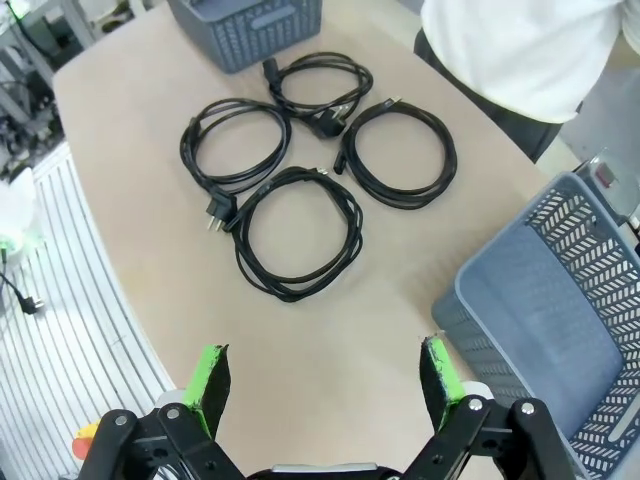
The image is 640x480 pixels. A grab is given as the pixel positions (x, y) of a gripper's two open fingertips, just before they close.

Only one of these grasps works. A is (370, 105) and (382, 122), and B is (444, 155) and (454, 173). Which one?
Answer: A

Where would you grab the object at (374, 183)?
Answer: [[436, 162], [461, 170]]

